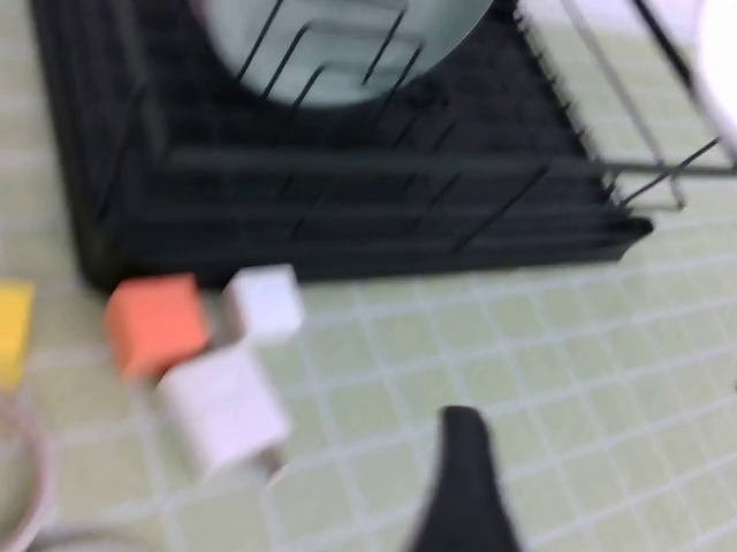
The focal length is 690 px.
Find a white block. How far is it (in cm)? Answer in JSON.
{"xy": [219, 396], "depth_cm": 33.3}
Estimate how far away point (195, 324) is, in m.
0.337
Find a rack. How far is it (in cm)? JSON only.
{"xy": [472, 167], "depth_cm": 34.9}
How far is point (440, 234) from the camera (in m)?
0.475
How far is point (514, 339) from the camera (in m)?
0.476
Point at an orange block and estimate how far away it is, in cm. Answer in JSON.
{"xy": [154, 315], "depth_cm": 32.9}
